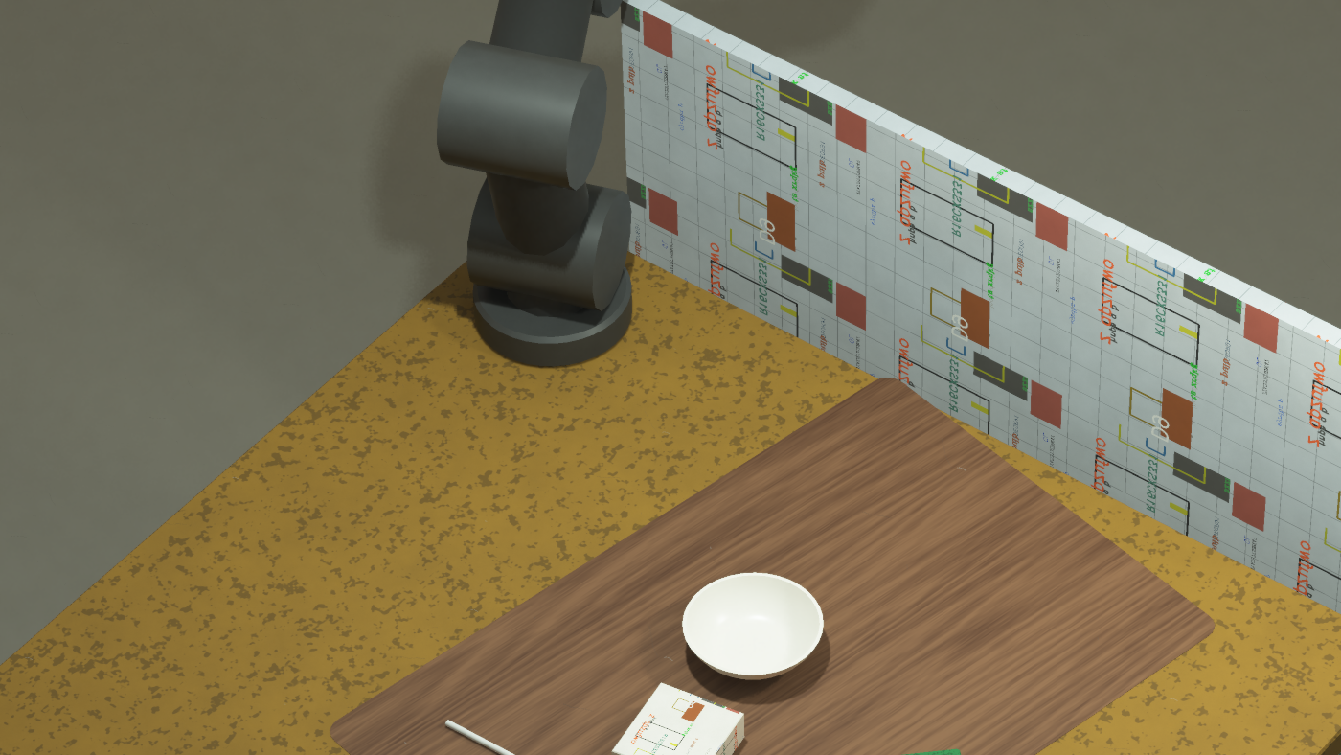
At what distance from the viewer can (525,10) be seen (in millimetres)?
4817

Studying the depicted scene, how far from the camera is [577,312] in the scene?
492.2 centimetres

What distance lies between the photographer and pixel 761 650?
15.321 feet

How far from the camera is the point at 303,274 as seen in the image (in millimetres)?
6205

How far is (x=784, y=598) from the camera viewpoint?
469.1cm

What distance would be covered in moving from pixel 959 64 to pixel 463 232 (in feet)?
2.022

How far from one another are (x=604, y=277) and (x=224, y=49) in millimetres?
1679

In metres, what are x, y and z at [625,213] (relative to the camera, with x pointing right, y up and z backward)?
(-0.039, 0.142, -4.914)

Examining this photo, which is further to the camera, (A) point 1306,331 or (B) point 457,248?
(B) point 457,248

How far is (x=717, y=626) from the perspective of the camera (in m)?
4.686

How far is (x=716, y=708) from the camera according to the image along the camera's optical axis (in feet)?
15.057

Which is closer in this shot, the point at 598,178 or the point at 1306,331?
the point at 1306,331

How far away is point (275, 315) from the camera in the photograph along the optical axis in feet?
20.205

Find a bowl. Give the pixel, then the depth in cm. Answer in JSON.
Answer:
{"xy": [753, 625], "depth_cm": 469.0}

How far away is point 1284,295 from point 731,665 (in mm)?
1642

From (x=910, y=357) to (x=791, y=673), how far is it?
21.04 inches

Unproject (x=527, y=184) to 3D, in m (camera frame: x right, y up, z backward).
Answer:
(-0.120, 0.162, -4.764)

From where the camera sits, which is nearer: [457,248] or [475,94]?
[475,94]
